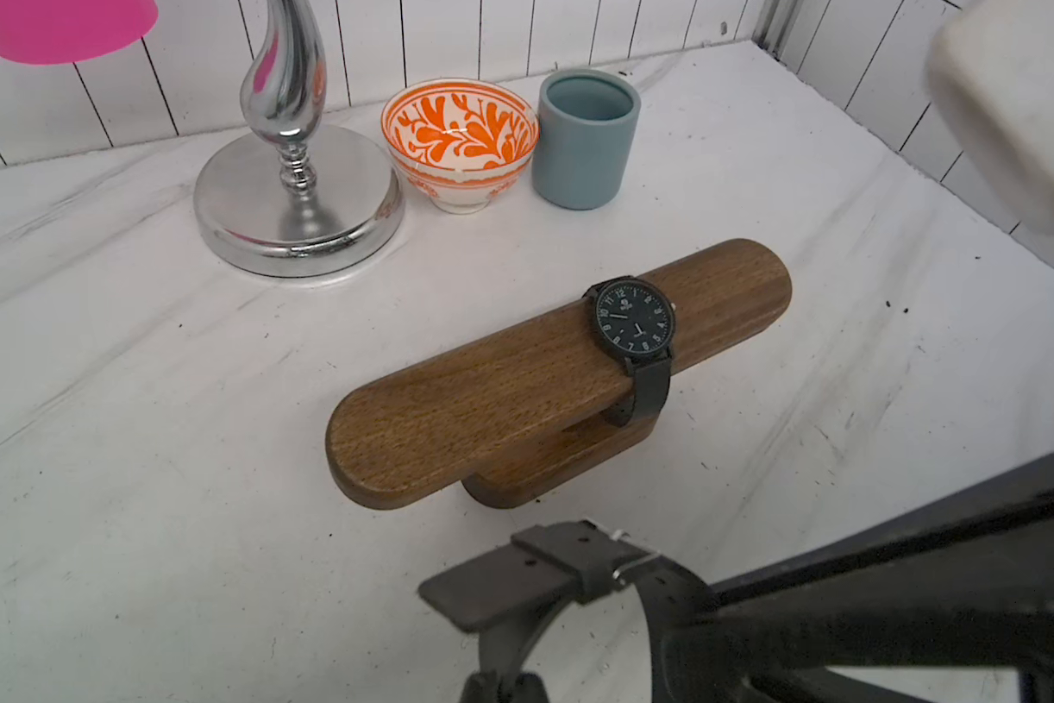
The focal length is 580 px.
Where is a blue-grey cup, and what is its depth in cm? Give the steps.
Pixel: (585, 139)
Edges: (540, 133), (630, 145)
Size in the image = √((630 − 540)² + (145 − 133)²) = 91 px
Real size ≈ 6.6 cm
Distance = focal length × real size ÷ size in the image = 580 × 6.6 ÷ 91 = 42.1 cm
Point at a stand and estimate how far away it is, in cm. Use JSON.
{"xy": [489, 398], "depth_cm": 25.2}
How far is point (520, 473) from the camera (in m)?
0.302
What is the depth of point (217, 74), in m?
0.494
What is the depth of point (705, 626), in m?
0.110
